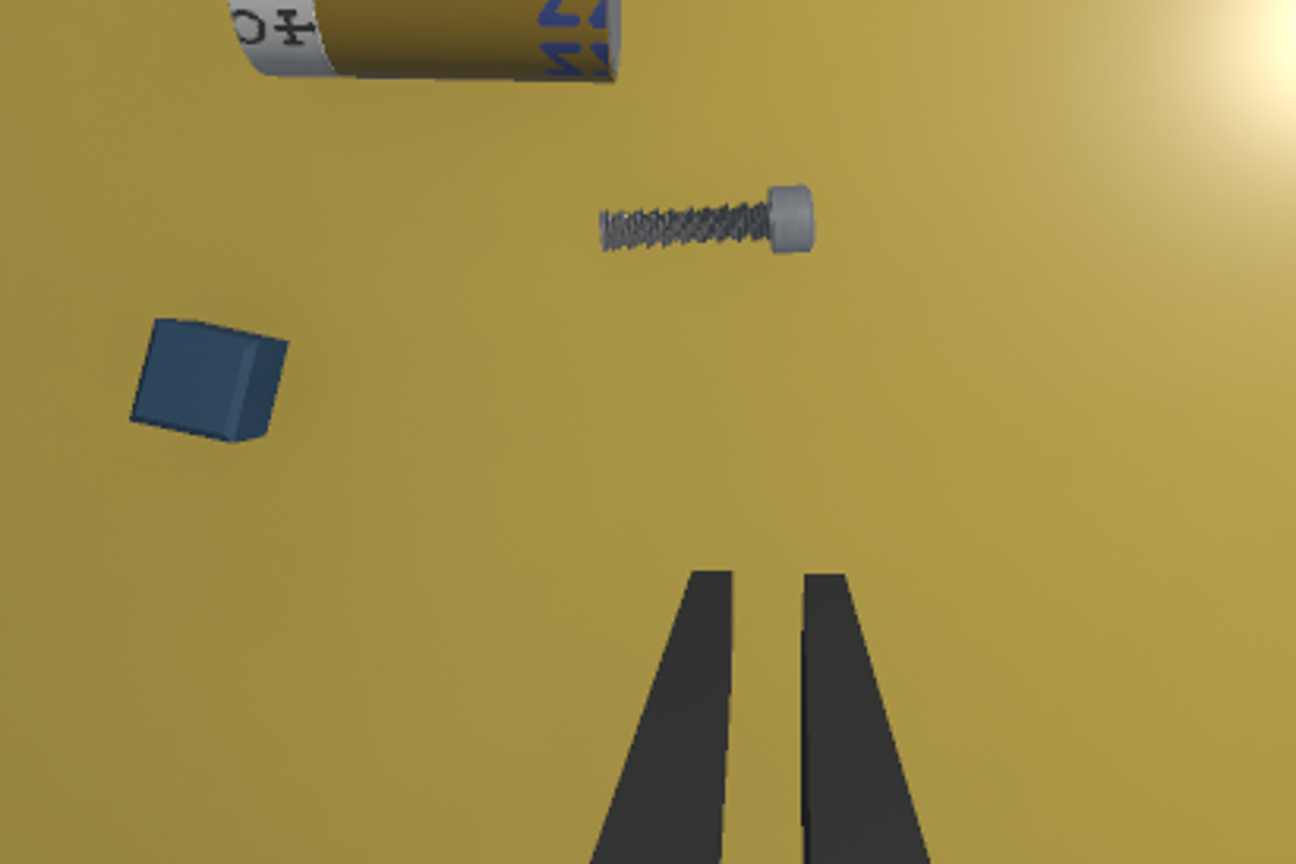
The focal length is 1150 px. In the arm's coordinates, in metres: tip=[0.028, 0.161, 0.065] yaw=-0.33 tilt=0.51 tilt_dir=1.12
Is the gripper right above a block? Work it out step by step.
Block: pixel (209, 379)
Where the gripper would land: (738, 498)
Error right in the picture: about -0.091 m
Error up in the picture: about 0.021 m
Picture right, in the arm's axes = (cos(yaw), sin(yaw)) = (cos(-0.33), sin(-0.33)) = (0.946, -0.324)
Picture up, in the arm's axes = (-sin(yaw), cos(yaw)) = (0.324, 0.946)
Move = error right * picture right + error up * picture up = -0.091 * (0.946, -0.324) + 0.021 * (0.324, 0.946) = (-0.079, 0.049) m
Target = tip + move = (0.028, 0.161) + (-0.079, 0.049) = (-0.051, 0.210) m
Distance to move = sqrt((-0.079)^2 + 0.049^2) = 0.093 m
Lined up (within 0.02 m)? 0.093 >= 0.02, so no
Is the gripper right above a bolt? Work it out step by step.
Bolt: pixel (717, 222)
Where the gripper would land: (738, 498)
Error right in the picture: about -0.005 m
Error up in the picture: about 0.051 m
Picture right, in the arm's axes = (cos(yaw), sin(yaw)) = (cos(-0.33), sin(-0.33)) = (0.946, -0.324)
Picture up, in the arm's axes = (-sin(yaw), cos(yaw)) = (0.324, 0.946)
Move = error right * picture right + error up * picture up = -0.005 * (0.946, -0.324) + 0.051 * (0.324, 0.946) = (0.012, 0.050) m
Target = tip + move = (0.028, 0.161) + (0.012, 0.050) = (0.040, 0.211) m
Distance to move = sqrt(0.012^2 + 0.050^2) = 0.051 m
Lined up (within 0.02 m)? 0.051 >= 0.02, so no
